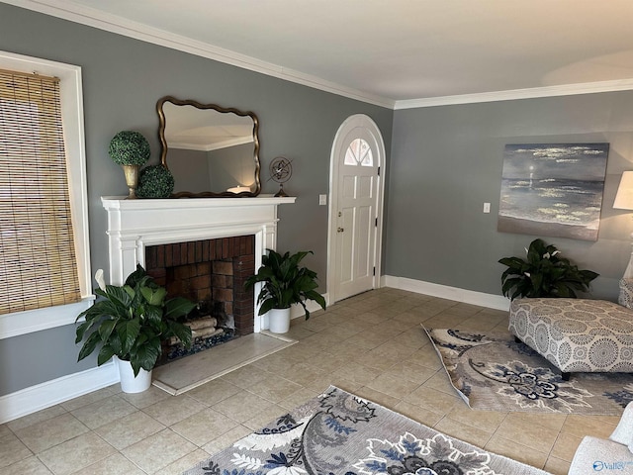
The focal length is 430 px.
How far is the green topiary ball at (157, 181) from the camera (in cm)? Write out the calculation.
Endpoints: (137, 181), (174, 181)
Real size ≈ 25.2 cm
Apparent size = 174 − 137 = 37 px
Distance from the camera = focal length × real size ÷ apparent size = 430 × 25.2 ÷ 37 = 292.9 cm
